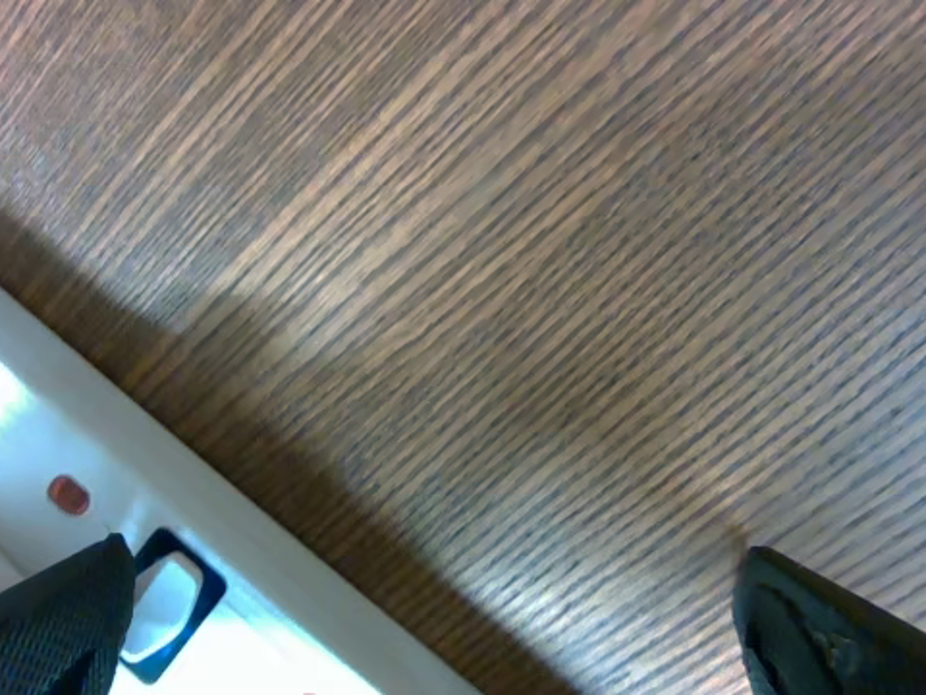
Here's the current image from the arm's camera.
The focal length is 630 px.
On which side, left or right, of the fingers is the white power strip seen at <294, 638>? left
